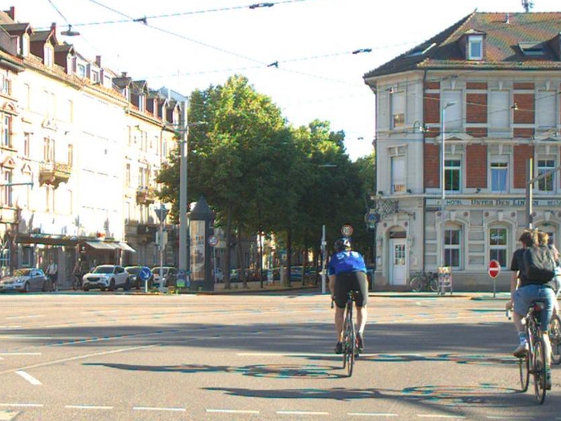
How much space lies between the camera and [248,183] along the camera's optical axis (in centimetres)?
6965

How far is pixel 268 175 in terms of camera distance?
228 feet

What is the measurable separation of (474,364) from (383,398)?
423 centimetres

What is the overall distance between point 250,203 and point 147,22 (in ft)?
162

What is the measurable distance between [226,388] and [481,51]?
49453 millimetres

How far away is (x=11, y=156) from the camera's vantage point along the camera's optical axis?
242ft

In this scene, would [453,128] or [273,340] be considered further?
[453,128]

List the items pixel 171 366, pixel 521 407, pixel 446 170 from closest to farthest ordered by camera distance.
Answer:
pixel 521 407 → pixel 171 366 → pixel 446 170

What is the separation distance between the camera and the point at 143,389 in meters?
12.0

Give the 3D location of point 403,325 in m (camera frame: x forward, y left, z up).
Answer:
(23.69, -2.61, -2.35)

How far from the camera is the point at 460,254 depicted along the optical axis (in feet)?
194

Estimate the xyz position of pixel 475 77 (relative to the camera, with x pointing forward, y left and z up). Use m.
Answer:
(59.29, -10.23, 6.67)

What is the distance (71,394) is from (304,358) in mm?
5418

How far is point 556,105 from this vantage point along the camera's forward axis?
5977 cm

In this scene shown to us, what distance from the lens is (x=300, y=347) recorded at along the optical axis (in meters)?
18.0

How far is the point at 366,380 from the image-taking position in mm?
13507

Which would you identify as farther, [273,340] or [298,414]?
[273,340]

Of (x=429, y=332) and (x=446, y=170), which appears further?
(x=446, y=170)

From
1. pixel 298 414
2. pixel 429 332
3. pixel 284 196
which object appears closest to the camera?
pixel 298 414

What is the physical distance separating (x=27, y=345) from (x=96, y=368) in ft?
12.3

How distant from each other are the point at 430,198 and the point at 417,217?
115cm

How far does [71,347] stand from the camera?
17.1 metres

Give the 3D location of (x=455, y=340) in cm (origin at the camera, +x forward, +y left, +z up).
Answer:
(1997, -314, -223)
